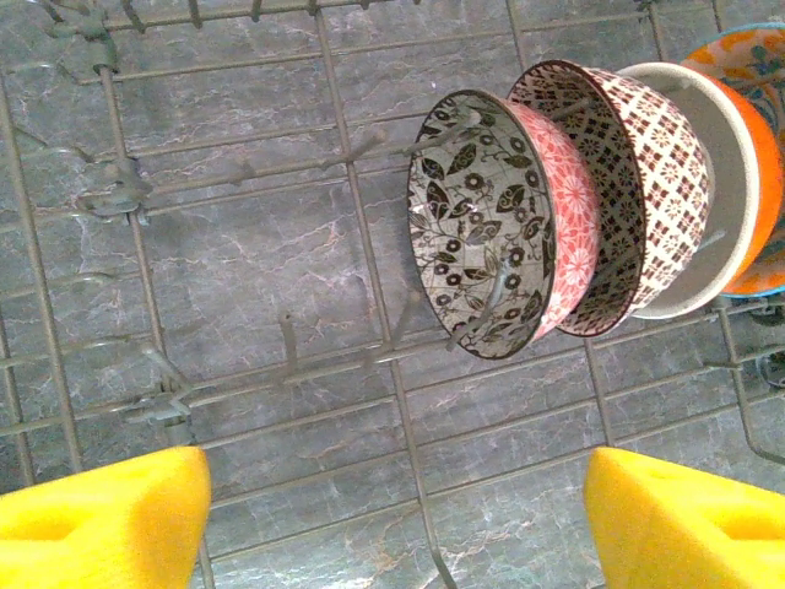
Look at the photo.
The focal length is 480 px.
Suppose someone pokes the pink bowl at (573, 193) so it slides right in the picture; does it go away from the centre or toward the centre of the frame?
away from the centre

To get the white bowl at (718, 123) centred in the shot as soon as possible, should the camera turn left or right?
right

